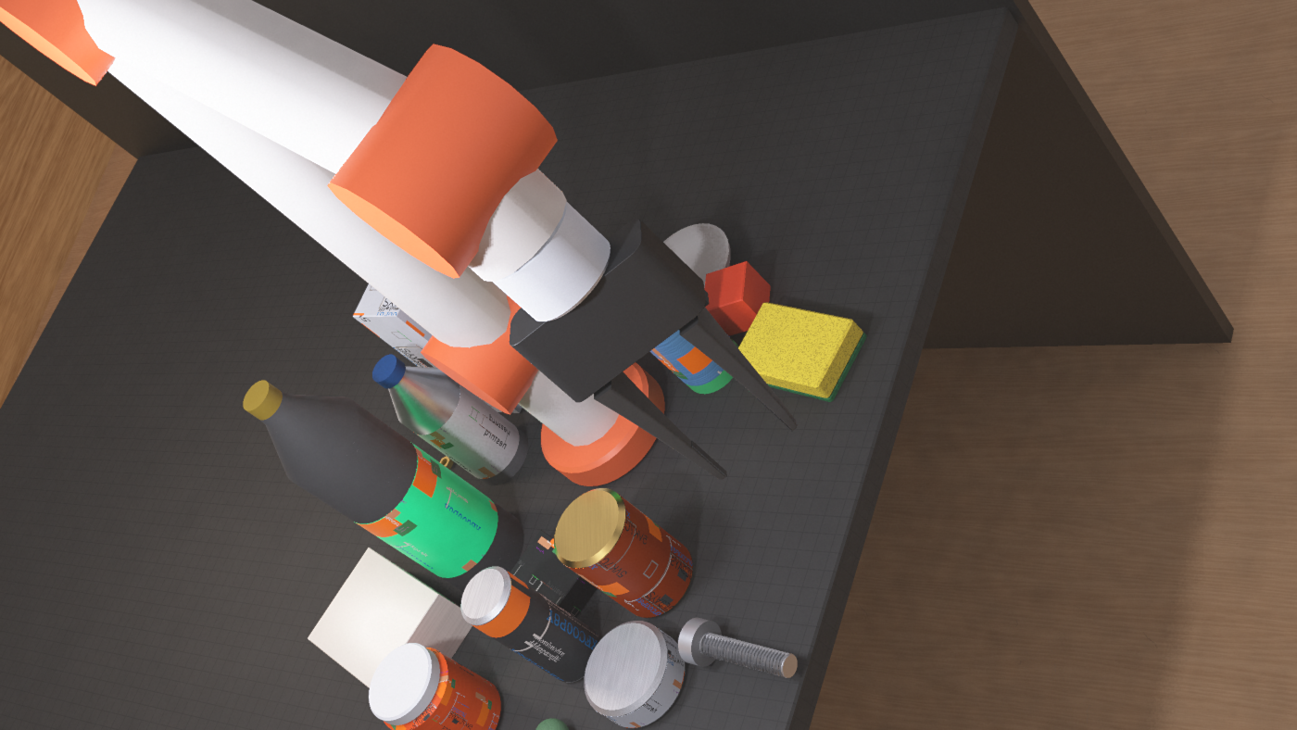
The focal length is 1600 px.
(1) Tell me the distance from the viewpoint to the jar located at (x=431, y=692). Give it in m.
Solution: 1.36
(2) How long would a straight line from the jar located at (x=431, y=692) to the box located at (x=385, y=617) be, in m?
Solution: 0.16
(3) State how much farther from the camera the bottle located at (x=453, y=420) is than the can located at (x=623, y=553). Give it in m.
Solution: 0.21
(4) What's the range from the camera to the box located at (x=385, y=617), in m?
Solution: 1.50
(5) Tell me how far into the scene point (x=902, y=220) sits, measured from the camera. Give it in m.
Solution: 1.46
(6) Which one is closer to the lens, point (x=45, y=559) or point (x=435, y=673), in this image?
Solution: point (x=435, y=673)
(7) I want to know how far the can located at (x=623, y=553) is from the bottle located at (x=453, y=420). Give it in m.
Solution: 0.29
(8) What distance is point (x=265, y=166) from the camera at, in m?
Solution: 1.18
